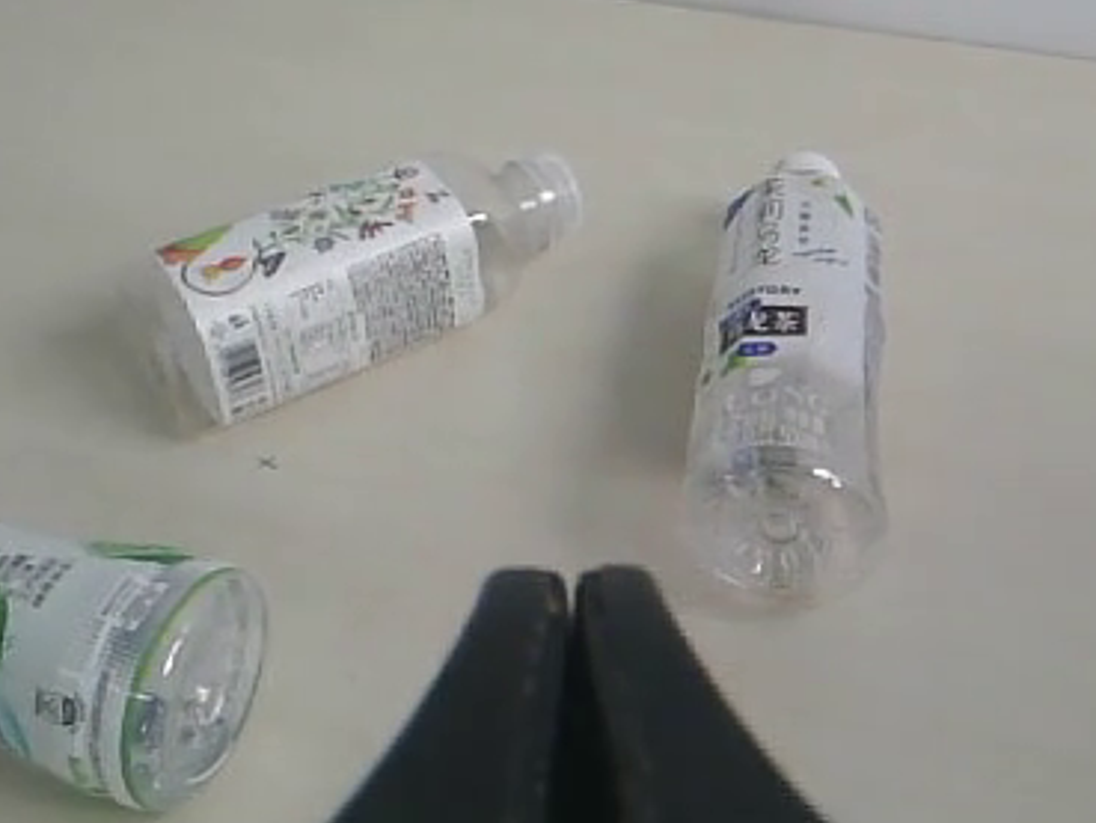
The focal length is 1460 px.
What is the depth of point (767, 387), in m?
0.47
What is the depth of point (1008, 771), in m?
0.43
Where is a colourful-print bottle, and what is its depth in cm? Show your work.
Pixel: (274, 304)
Endpoints: (147, 353), (578, 192)
Apparent span = sqrt((578 - 147)^2 + (353 - 192)^2) = 460 px
True span: about 18.4 cm
Distance = focal length * true span / apparent span = 1460 * 18.4 / 460 = 58.4 cm
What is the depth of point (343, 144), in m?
0.72
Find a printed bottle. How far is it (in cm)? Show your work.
Pixel: (782, 453)
Endpoints: (702, 377), (877, 377)
Apparent span = 877 - 702 = 175 px
True span: about 5.8 cm
Distance = focal length * true span / apparent span = 1460 * 5.8 / 175 = 48.4 cm
